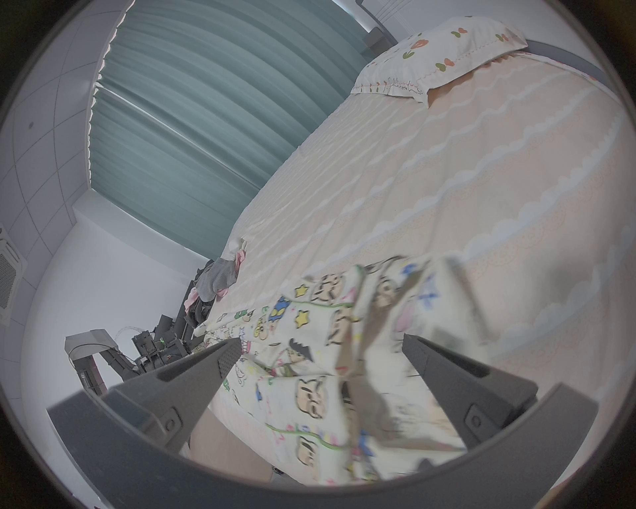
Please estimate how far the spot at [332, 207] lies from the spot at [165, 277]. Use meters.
2.78 m
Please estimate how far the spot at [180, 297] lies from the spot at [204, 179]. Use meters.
1.69 m
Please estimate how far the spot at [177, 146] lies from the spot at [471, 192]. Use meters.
2.10 m
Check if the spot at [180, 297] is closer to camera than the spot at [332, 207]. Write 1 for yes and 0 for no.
0
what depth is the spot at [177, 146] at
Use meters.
1.20 m
